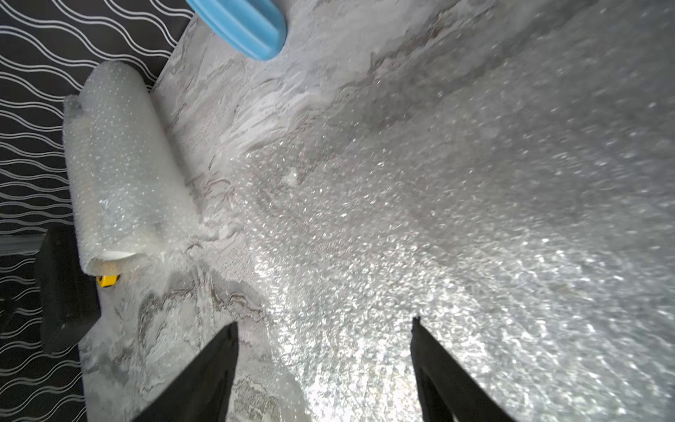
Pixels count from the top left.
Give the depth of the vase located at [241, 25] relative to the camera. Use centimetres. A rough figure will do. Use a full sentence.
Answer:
In camera coordinates, the vase located at [241, 25] has a depth of 22 cm.
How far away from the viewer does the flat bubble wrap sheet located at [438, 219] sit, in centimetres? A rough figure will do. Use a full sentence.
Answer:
From the lens, the flat bubble wrap sheet located at [438, 219] is about 18 cm away.
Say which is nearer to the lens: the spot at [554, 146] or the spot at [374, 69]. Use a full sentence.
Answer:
Of the spot at [554, 146] and the spot at [374, 69], nearest the camera position is the spot at [554, 146].
